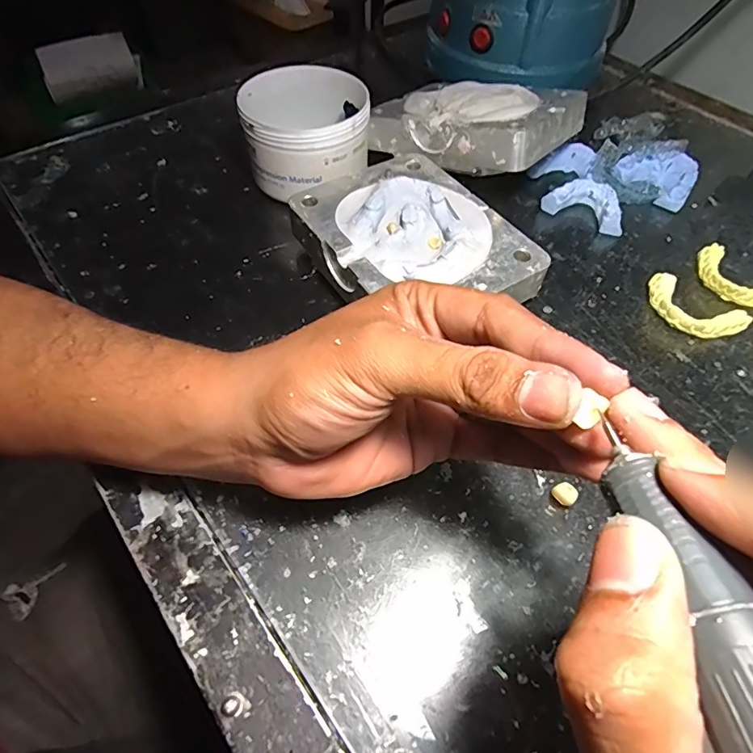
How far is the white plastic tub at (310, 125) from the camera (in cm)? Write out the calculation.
Endpoints: (287, 65), (287, 202)
True size ≈ 10.4 cm
Size in pixels = 202 - 65 = 137 px
Focal length ≈ 480 px
Distance from the camera = focal length · true size / size in pixels = 480 · 10.4 / 137 = 36.4 cm
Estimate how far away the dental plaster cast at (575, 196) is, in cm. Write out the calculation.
Endpoints: (540, 199), (622, 230)
True size ≈ 6.7 cm
Size in pixels = √((622 - 540)² + (230 - 199)²) = 88 px
Distance from the camera = focal length · true size / size in pixels = 480 · 6.7 / 88 = 36.5 cm
